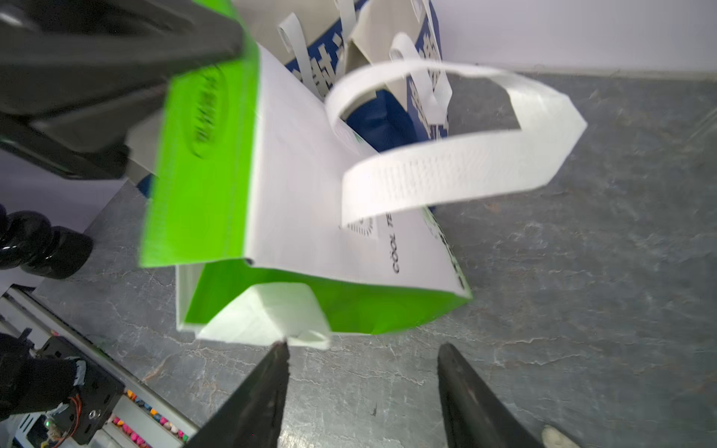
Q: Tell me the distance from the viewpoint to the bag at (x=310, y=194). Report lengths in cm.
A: 11.0
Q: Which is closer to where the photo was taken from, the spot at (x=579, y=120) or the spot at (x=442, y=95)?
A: spot at (x=579, y=120)
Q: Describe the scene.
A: A green and white bag with white handles is close to the camera, above a grey, stone-look floor. Behind it are beige and blue bags near a pale wall, and dark gripper parts show at the upper left and along the bottom. Some mechanical equipment with colourful beads is at the lower left.
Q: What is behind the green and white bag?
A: Beige and blue bags with white handles are behind it.
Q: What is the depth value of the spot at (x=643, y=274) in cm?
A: 30.5
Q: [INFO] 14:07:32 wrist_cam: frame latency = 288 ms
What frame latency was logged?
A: The logged frame latency was 288 ms.
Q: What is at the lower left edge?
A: It is part of a device with a metal rail, black parts, wires and colourful beads.
